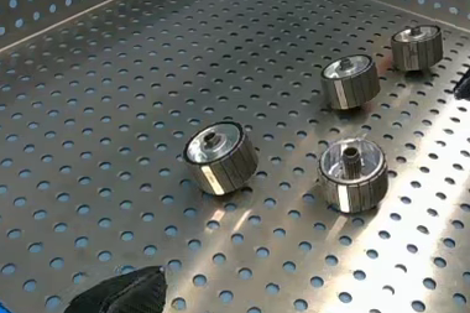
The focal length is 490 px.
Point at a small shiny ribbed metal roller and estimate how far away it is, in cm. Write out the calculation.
Location: (418, 51)
Edge pixels: (393, 50), (442, 45)
Size in pixels = sqrt((442 - 393)**2 + (50 - 45)**2) = 49 px
Real size ~ 3.5 cm
Depth = focal length * real size / size in pixels = 490 * 3.5 / 49 = 35.0 cm
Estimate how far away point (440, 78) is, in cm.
35.0
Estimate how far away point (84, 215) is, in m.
0.25
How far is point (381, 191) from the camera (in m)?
0.25
